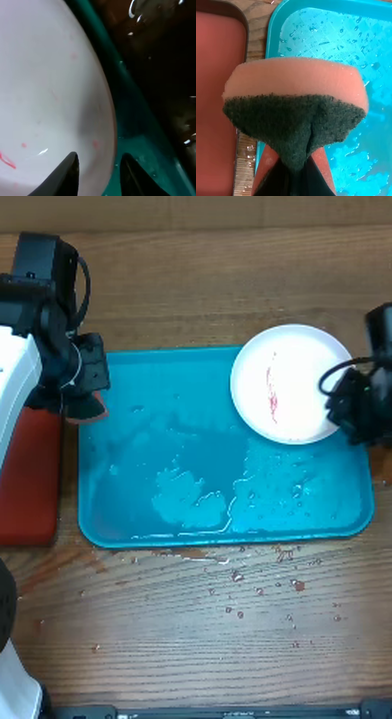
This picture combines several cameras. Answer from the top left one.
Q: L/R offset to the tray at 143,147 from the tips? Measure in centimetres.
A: right: 2.8
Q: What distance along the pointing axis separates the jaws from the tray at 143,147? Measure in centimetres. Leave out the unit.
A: 1.3
